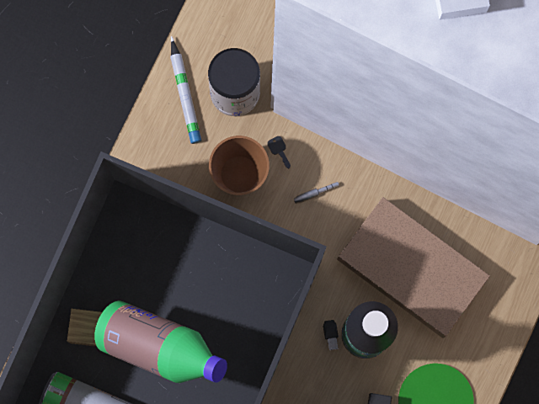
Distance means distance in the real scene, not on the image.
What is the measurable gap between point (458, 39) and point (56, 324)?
78.5cm

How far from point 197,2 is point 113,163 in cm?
30.7

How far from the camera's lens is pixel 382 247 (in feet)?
7.277

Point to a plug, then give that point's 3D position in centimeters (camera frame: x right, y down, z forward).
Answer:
(314, 193), at (5.9, -1.2, 225.4)

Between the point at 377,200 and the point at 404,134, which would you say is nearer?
the point at 404,134

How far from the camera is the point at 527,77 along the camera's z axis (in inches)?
66.29

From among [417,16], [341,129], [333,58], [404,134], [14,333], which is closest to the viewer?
[417,16]

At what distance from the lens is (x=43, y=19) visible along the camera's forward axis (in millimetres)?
3110

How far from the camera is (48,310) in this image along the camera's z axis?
7.118ft

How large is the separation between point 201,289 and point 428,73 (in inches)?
25.15

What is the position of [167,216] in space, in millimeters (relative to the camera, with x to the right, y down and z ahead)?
(-135, 19, 2256)

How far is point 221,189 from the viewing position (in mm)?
2265

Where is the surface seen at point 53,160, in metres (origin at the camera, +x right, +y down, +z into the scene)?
(-0.388, -0.075, 3.073)

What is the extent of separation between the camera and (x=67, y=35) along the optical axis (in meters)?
3.106

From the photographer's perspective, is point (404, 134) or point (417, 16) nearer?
point (417, 16)

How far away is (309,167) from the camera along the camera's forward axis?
227.0 cm

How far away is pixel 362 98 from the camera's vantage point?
1.951 meters

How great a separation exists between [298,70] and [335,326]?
0.408m

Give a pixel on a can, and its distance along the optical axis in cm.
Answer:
(234,82), 216.1 cm
